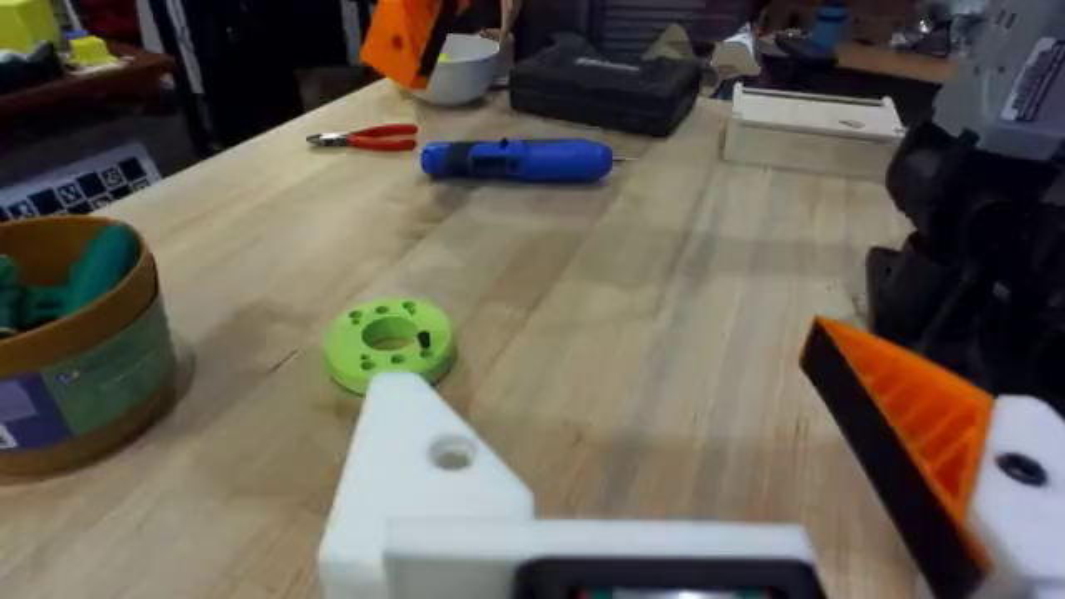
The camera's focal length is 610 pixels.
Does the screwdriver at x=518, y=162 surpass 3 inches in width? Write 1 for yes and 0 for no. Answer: 0
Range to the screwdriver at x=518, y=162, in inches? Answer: 25.2 inches.
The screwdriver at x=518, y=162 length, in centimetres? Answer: 20.6 centimetres.
